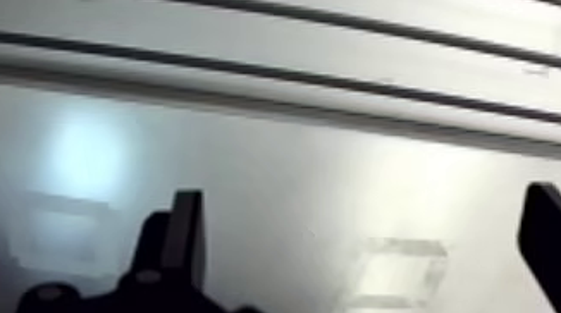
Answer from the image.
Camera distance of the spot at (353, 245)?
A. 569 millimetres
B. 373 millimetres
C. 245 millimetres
A
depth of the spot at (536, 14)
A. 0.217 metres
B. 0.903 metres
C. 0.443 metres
C
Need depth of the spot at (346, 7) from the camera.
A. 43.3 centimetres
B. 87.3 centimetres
A
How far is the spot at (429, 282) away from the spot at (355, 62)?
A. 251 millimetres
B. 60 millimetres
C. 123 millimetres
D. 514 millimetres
A
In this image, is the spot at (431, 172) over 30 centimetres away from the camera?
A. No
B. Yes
B
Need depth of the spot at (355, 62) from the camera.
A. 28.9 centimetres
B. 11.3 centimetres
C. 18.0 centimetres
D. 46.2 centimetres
D
